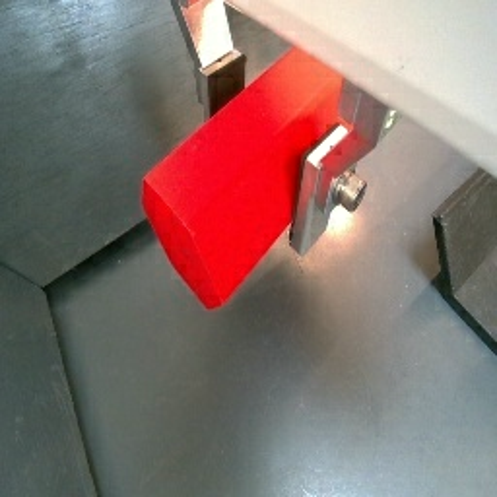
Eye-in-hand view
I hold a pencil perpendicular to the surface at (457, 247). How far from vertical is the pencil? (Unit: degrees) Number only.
50
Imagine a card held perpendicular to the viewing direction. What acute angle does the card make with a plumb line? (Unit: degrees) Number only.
54
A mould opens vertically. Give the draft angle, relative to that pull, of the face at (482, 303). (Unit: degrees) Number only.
89
